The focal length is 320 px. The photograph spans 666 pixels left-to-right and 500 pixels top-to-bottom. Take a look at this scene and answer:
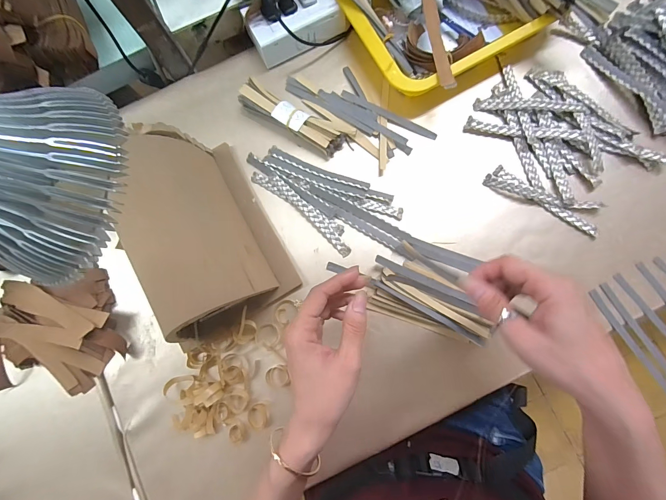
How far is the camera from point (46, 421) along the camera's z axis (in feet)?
1.220

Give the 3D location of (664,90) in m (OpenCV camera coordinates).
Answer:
(0.384, -0.184, 0.366)

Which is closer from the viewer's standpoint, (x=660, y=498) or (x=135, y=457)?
(x=660, y=498)

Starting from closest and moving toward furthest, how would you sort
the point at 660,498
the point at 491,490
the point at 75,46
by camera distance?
1. the point at 660,498
2. the point at 491,490
3. the point at 75,46

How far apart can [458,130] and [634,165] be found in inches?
8.07

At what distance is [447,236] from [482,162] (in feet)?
0.339

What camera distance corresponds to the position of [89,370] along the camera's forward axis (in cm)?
37.2

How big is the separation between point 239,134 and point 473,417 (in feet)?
1.541

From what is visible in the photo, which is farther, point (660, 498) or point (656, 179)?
point (656, 179)

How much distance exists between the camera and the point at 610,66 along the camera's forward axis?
39.1 centimetres

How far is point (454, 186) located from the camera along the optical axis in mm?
391

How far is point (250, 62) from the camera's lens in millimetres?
429

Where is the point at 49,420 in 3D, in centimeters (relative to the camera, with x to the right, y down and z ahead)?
(-33.3, 20.0, 37.1)

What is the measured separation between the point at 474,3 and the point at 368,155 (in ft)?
0.821

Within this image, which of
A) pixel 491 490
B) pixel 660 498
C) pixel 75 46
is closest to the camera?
pixel 660 498

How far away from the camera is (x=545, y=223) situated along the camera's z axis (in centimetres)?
37.2

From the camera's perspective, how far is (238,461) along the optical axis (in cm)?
34.9

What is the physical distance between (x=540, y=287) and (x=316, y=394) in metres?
0.186

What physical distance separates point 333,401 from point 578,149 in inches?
15.86

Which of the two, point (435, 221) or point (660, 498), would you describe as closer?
point (660, 498)

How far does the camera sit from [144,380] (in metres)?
0.372

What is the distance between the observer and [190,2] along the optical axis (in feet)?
1.346

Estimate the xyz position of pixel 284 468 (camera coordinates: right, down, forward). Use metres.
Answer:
(-0.039, 0.176, 0.255)
